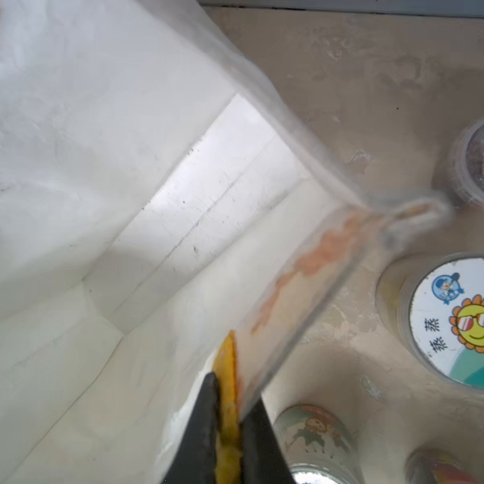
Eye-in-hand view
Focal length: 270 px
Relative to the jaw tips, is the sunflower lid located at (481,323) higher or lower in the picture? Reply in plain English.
The sunflower lid located at (481,323) is higher in the picture.
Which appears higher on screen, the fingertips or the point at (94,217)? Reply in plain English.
In the frame, the point at (94,217) appears higher than the fingertips.
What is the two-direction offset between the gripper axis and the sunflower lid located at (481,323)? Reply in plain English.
To line the gripper up with the sunflower lid located at (481,323) in its own frame, it should move 15.9 centimetres right and 3.2 centimetres down.
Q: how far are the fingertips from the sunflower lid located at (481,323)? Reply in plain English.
The separation between the fingertips and the sunflower lid located at (481,323) measures 17.6 centimetres.
